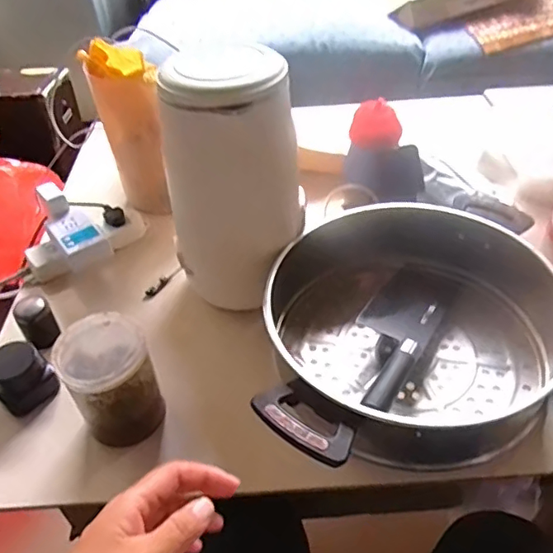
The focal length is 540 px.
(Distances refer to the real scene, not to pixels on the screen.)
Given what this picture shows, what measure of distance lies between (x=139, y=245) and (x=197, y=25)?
1168 millimetres

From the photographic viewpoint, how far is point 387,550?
0.81 meters

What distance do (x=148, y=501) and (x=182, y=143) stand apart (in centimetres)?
35.1

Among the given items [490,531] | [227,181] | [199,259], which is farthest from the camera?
[199,259]

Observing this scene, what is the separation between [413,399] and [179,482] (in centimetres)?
29.7

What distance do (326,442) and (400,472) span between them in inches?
5.84

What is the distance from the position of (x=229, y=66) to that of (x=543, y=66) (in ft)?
4.54

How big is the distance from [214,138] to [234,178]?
2.05 inches

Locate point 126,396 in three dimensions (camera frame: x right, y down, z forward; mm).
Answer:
(-143, 115, 515)

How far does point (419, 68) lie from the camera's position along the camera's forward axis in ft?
5.46

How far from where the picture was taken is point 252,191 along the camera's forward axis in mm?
597

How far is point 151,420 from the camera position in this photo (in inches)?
21.55

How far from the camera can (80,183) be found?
0.97 meters

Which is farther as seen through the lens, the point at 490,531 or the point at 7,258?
the point at 7,258

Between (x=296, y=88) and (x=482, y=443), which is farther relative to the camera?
(x=296, y=88)

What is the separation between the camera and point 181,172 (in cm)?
58.3

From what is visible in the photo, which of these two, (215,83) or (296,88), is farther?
(296,88)

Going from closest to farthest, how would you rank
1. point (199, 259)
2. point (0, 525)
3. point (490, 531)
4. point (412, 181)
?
1. point (490, 531)
2. point (199, 259)
3. point (412, 181)
4. point (0, 525)

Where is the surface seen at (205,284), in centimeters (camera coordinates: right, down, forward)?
(-8.8, 1.0, 67.3)

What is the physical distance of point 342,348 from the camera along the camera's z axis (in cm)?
64.1

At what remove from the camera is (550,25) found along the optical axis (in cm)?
162.0

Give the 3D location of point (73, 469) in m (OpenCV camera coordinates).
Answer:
(-0.205, 0.195, 0.545)

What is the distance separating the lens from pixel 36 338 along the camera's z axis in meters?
0.65
